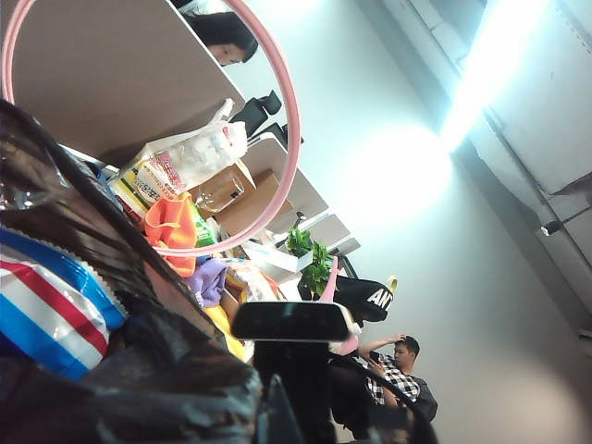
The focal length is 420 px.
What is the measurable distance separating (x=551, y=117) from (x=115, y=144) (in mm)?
3136

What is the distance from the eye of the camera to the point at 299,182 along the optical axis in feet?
5.51

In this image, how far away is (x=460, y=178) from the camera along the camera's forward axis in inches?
194.68

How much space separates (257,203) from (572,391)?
189.97 inches

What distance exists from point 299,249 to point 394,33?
4518mm

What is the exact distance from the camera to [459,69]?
164.27 inches

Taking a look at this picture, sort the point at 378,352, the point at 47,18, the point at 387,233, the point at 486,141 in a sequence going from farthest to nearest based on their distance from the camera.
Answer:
the point at 387,233 > the point at 486,141 > the point at 378,352 > the point at 47,18

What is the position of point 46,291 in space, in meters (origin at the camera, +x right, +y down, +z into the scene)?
(-0.116, 0.031, 0.191)

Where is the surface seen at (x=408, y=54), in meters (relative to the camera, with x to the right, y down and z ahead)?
(1.278, -2.071, 5.162)

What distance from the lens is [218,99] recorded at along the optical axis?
90.0 centimetres

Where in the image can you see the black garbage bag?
(139, 388)

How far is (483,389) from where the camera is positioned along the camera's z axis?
4.67 meters

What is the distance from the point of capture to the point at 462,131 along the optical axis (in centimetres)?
462.9

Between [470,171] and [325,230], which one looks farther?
[470,171]

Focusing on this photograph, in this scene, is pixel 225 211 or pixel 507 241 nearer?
pixel 225 211

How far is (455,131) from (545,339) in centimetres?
251.4

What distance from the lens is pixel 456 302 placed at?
4790 millimetres

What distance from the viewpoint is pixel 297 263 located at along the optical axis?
151.8cm
